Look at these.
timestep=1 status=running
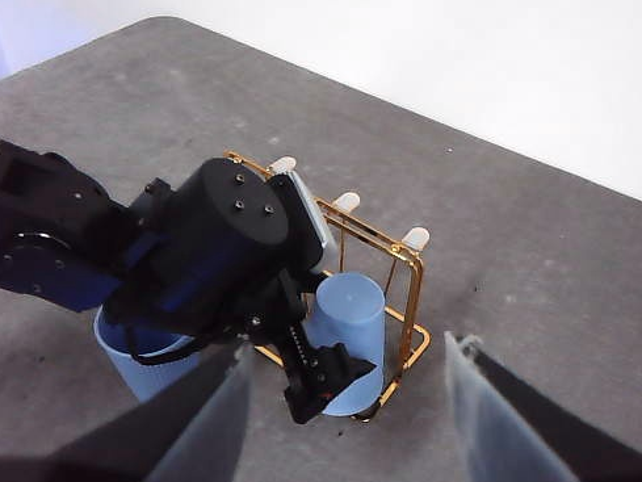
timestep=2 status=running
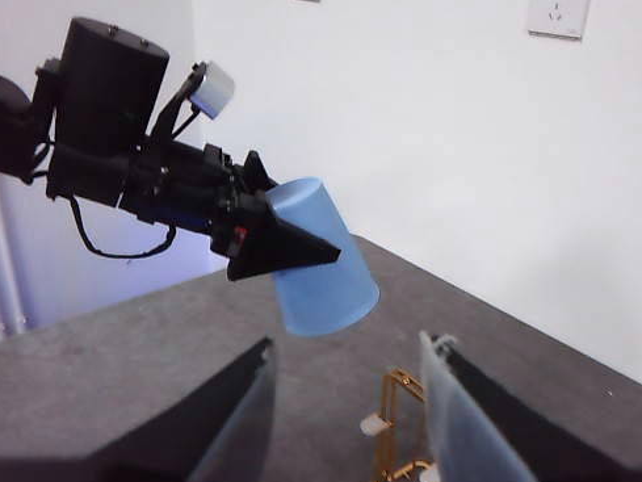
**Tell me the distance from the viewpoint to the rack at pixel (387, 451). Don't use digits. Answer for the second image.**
Sixty-five centimetres

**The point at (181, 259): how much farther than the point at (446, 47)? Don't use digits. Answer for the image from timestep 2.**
Seventy-seven centimetres

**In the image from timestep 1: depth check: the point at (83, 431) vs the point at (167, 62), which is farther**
The point at (167, 62)

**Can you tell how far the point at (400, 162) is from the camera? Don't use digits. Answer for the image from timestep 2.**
One hundred eight centimetres

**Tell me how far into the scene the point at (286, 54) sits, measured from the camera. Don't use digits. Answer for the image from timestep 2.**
One hundred twenty-three centimetres

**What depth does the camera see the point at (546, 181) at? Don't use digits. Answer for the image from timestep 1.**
Eighty-one centimetres

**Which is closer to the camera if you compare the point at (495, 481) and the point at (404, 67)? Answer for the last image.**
The point at (495, 481)

